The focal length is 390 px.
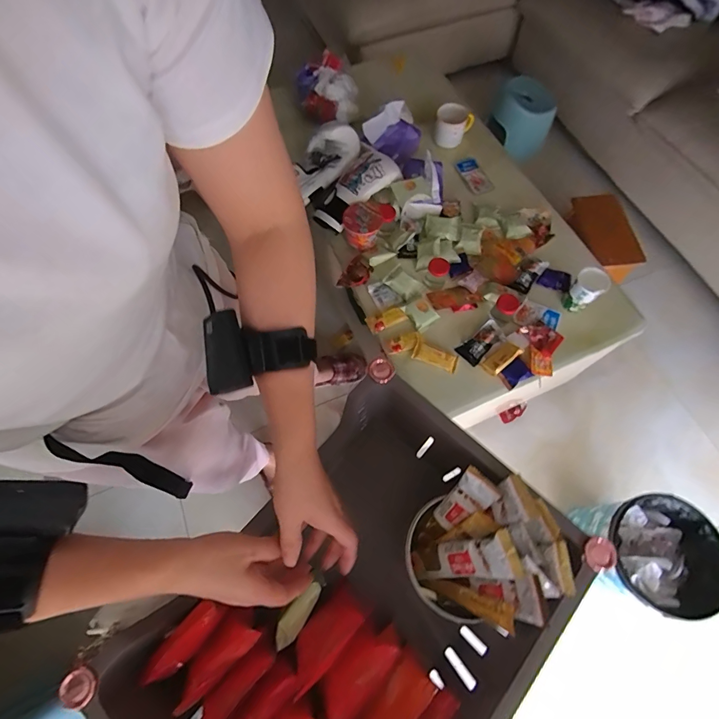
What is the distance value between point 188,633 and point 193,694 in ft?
0.175

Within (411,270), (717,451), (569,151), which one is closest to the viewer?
(411,270)

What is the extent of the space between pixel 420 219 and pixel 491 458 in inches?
30.04

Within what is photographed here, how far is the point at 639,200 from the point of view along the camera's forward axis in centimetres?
145.3

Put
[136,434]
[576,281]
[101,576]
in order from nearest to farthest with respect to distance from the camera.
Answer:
[101,576], [136,434], [576,281]

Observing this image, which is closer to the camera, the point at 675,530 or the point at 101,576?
the point at 101,576

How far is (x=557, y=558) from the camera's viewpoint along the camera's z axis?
35.7 centimetres

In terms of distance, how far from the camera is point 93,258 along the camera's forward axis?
0.207 m

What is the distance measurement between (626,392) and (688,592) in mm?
649

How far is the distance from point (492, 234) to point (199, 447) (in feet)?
2.832

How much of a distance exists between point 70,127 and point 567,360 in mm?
1033

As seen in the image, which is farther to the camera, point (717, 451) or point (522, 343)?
point (717, 451)

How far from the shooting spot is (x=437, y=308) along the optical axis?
924 mm

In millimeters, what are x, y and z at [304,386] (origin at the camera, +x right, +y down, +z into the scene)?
(-49, 24, 346)

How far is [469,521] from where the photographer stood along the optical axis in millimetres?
423

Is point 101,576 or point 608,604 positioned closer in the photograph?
point 101,576

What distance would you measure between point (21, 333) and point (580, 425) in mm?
1360

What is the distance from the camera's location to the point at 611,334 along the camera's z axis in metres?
0.923

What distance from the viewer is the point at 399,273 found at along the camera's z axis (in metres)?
0.953

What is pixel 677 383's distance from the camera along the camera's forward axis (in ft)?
4.202

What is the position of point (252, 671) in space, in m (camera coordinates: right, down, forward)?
(-0.107, 0.312, 0.391)

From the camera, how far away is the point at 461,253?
98.2 centimetres

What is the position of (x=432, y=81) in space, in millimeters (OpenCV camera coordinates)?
(241, -916, 1287)
